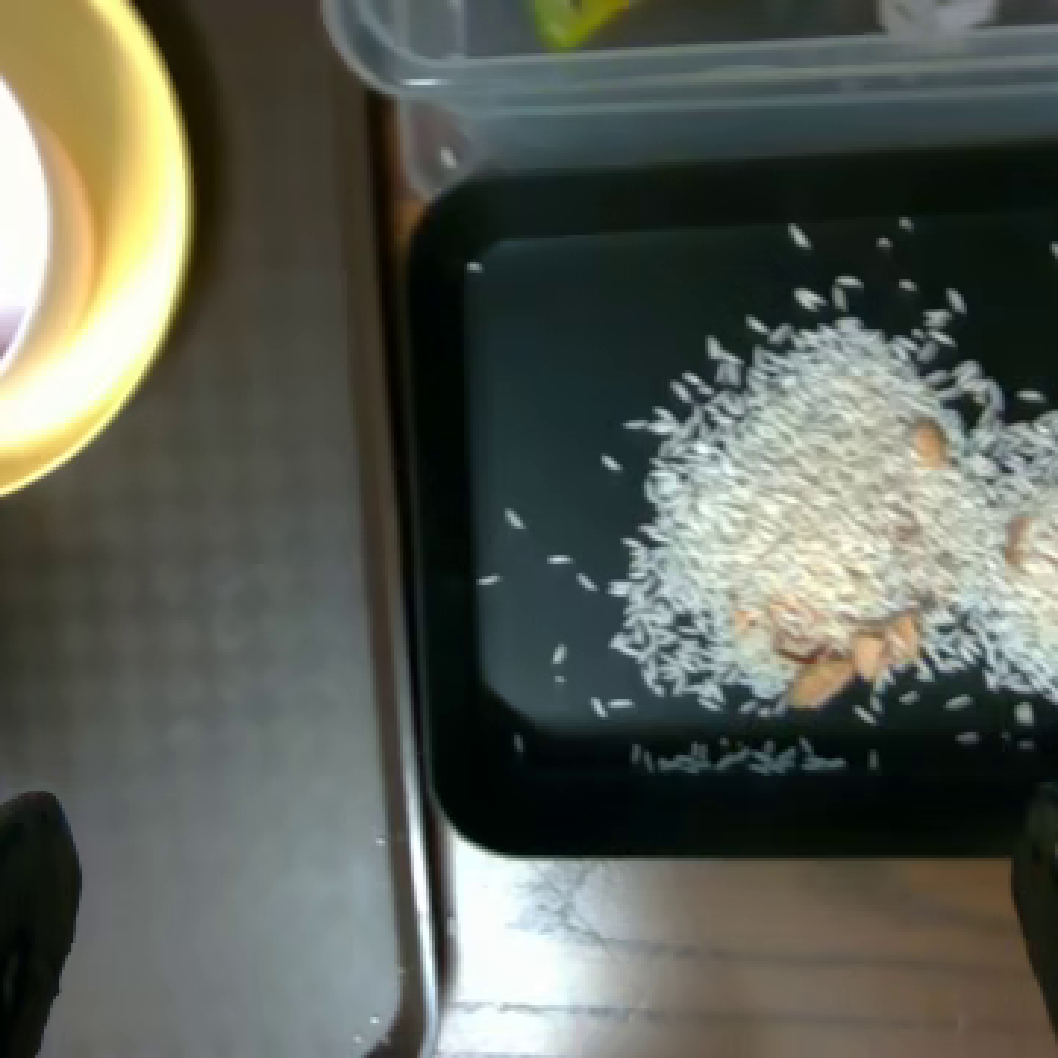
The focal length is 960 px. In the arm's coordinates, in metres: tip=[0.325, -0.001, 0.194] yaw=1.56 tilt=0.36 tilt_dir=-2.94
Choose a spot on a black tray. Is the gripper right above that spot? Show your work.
Black tray: at (583, 268)
Going straight down, the gripper lands at: (583, 587)
Error right in the image ≈ 0.000 m
Error up in the image ≈ 0.096 m
Image right, in the arm's axes = (cos(yaw), sin(yaw)) = (cos(1.56), sin(1.56)) = (0.011, 1.000)
Image up, in the arm's axes = (-sin(yaw), cos(yaw)) = (-1.000, 0.011)
Move = error right × image right + error up × image up = 0.000 × (0.011, 1.000) + 0.096 × (-1.000, 0.011) = (-0.096, 0.001) m
Goal = tip + move = (0.325, -0.001) + (-0.096, 0.001) = (0.229, 0.000) m
Length of the move = √((-0.096)² + 0.001²) = 0.096 m
Lined up (within 0.02 m)? 0.096 ≥ 0.02, so no
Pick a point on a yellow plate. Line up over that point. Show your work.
Yellow plate: at (74, 57)
Going straight down, the gripper lands at: (583, 587)
Error right in the image ≈ -0.153 m
Error up in the image ≈ 0.160 m
Image right, in the arm's axes = (cos(yaw), sin(yaw)) = (cos(1.56), sin(1.56)) = (0.011, 1.000)
Image up, in the arm's axes = (-sin(yaw), cos(yaw)) = (-1.000, 0.011)
Move = error right × image right + error up × image up = -0.153 × (0.011, 1.000) + 0.160 × (-1.000, 0.011) = (-0.162, -0.151) m
Goal = tip + move = (0.325, -0.001) + (-0.162, -0.151) = (0.163, -0.152) m
Length of the move = √((-0.162)² + (-0.151)²) = 0.221 m
Already lined up (within 0.02 m)? 0.221 ≥ 0.02, so no
